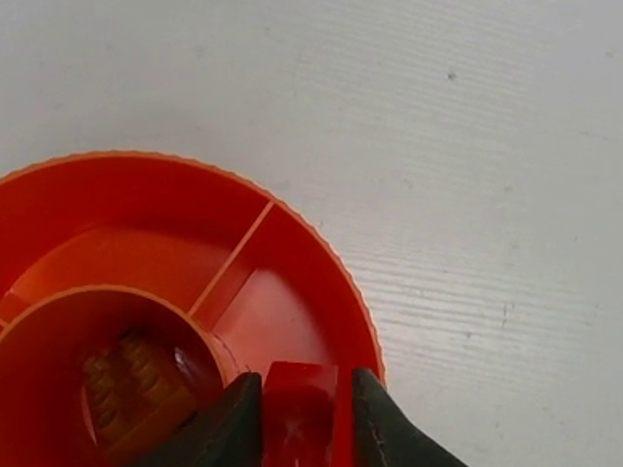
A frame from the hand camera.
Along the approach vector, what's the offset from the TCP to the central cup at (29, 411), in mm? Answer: 8 millimetres
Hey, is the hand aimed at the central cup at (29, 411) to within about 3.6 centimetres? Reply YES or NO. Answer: NO
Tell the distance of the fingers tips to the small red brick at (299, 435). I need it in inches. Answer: 0.5 inches
